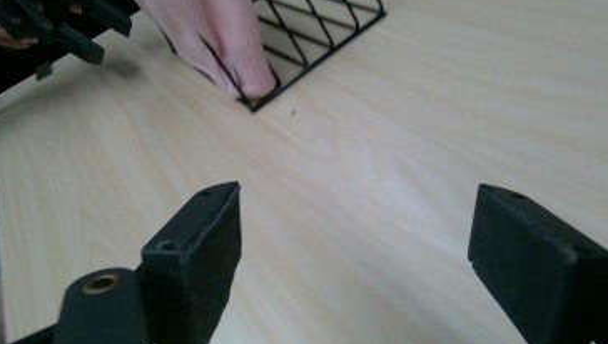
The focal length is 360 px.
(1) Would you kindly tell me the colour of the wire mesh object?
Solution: Black
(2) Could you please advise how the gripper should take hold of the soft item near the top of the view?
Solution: Pinch a fold gently and lift slowly
(3) The spot at (552, 288) is how far from the camera, in m? Answer in JSON.
Solution: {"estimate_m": 0.067}
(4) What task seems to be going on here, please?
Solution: Possibly moving fabric into or out of a basket
